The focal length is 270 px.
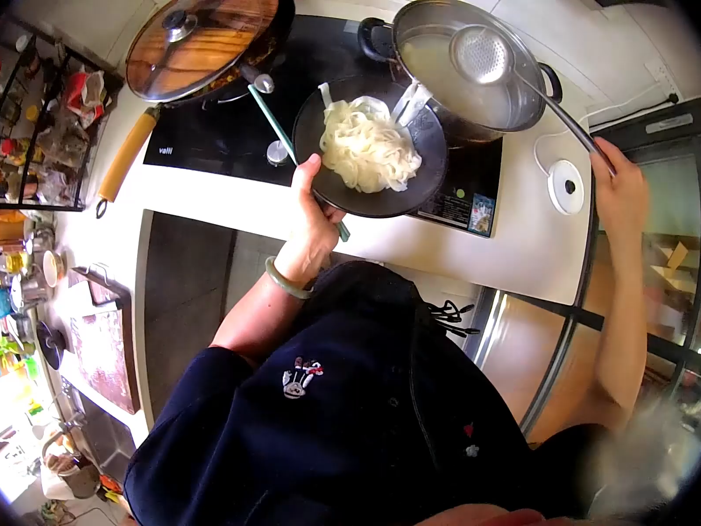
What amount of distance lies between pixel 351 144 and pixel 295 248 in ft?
0.48

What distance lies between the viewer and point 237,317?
0.32m

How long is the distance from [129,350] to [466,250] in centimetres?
85.5

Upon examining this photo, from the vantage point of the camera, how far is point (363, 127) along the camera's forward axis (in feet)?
1.03

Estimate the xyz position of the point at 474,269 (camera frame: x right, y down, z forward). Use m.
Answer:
(0.260, 0.016, 0.527)

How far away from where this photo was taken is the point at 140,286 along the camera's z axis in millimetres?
530

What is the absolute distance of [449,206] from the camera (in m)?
0.50

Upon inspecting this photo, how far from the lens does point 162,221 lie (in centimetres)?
58.0

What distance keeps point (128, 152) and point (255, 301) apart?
28.7cm

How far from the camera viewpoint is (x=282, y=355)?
0.24 meters

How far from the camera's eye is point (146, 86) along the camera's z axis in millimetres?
275

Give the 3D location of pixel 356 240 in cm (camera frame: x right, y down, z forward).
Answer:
(1.1, -4.4, 52.9)

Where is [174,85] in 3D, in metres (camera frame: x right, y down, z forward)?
(-0.273, -0.276, 0.286)

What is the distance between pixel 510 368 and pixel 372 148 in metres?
1.52

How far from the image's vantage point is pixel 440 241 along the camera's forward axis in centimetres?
51.6

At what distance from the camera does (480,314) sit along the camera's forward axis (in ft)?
4.33
